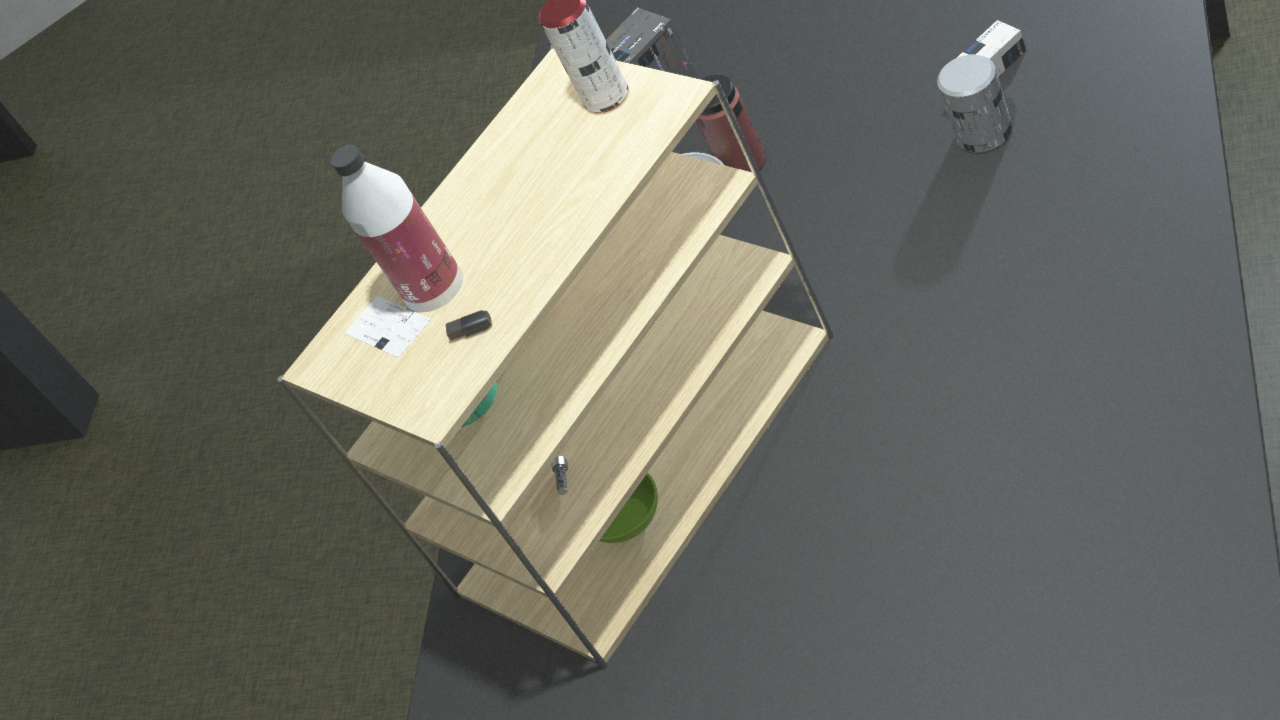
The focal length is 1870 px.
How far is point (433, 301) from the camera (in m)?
1.92
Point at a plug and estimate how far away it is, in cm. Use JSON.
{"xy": [468, 325], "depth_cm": 187.3}
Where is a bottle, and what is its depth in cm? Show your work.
Position in the image: (396, 232)
Edge pixels: (364, 244), (420, 207)
Apparent span = √((420 - 364)² + (244 - 207)²) = 67 px
Physical span ≈ 6.6 cm
Distance from the camera = focal length × physical span / apparent span = 1870 × 6.6 / 67 = 184.2 cm
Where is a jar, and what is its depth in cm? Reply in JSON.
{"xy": [722, 131], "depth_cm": 246.3}
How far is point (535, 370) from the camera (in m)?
2.03
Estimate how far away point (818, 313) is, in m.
2.27
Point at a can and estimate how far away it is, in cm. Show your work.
Position in the image: (974, 103)
Edge pixels: (960, 57), (989, 150)
Apparent span = √((989 - 960)² + (150 - 57)²) = 97 px
Physical span ≈ 12.5 cm
Distance from the camera = focal length × physical span / apparent span = 1870 × 12.5 / 97 = 241.0 cm
